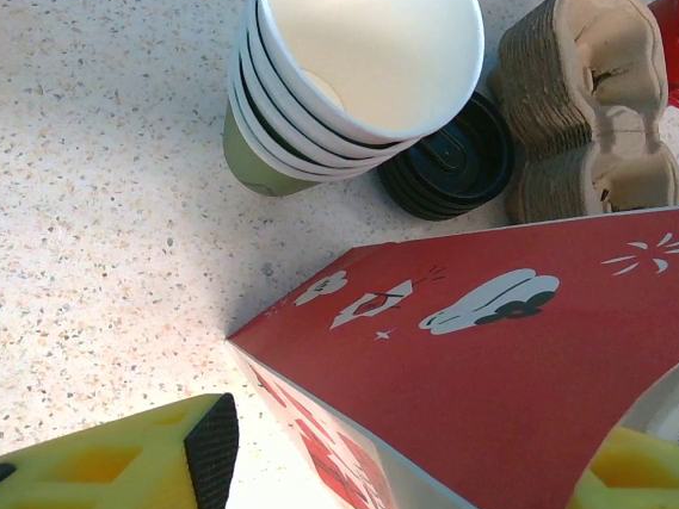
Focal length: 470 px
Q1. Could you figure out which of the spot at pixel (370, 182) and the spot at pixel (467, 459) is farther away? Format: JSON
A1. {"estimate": "spot at pixel (370, 182)"}

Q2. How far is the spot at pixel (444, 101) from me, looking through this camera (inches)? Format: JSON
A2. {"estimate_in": 6.7}

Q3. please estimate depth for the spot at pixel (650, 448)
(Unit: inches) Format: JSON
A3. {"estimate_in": 2.6}

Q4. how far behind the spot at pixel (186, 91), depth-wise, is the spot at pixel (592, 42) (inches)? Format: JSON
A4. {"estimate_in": 2.0}

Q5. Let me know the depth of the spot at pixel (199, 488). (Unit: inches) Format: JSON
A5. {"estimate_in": 3.0}

